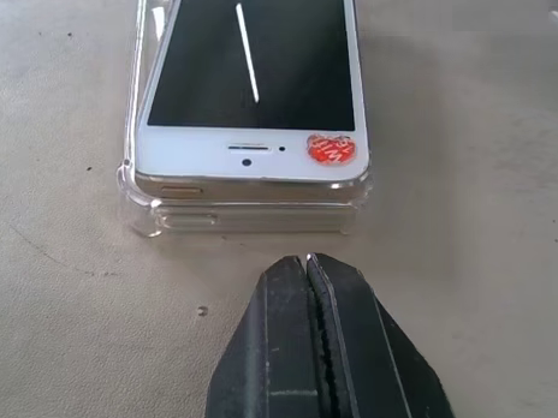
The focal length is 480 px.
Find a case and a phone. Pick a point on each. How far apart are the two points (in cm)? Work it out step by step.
Case: pixel (148, 215), depth ≈ 10.9 cm
Phone: pixel (242, 131), depth ≈ 10.9 cm
Gap across the image ≈ 2.9 cm
Depth gap = 10.9 - 10.9 = 0.0 cm
Distance = √(gap across the image² + depth gap²) = √(2.9² + 0.0²) = 2.9 cm
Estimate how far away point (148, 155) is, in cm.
10.4
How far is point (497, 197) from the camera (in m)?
0.12
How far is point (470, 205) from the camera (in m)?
0.12
